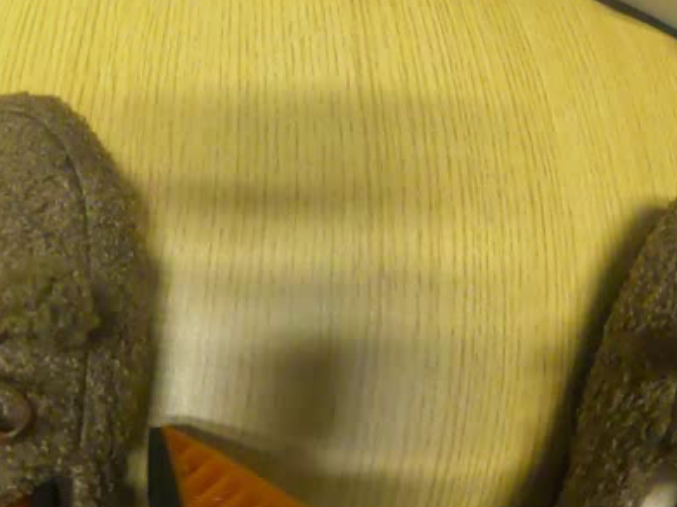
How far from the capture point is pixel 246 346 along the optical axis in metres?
0.184

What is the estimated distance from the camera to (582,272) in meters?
0.207

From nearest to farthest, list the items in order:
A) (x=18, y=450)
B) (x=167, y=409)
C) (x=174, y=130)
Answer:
(x=18, y=450)
(x=167, y=409)
(x=174, y=130)

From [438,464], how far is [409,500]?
17 mm

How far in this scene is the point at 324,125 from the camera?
0.683 feet

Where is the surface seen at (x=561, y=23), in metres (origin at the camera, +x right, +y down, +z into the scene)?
(0.119, -0.116, 0.240)

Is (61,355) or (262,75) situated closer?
(61,355)

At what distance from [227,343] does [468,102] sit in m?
0.140

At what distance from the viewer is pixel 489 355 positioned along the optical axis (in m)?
0.194

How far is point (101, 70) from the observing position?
202 millimetres

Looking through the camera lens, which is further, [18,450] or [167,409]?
[167,409]

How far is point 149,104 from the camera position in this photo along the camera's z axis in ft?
0.660

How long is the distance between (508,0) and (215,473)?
0.815 feet

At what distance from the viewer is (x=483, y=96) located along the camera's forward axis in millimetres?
221

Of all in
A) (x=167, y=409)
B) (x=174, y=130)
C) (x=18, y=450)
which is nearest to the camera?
(x=18, y=450)

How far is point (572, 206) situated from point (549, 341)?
5.8 centimetres

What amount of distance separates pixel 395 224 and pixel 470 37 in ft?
0.341

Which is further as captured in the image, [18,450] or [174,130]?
[174,130]

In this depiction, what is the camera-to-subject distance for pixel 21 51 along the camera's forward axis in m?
0.200

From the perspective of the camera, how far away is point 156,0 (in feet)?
0.705

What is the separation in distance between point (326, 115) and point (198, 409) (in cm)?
12.8

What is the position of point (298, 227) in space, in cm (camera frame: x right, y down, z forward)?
(-1.4, -1.0, 19.6)

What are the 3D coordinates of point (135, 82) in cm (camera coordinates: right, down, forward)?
(-7.6, -7.8, 20.3)
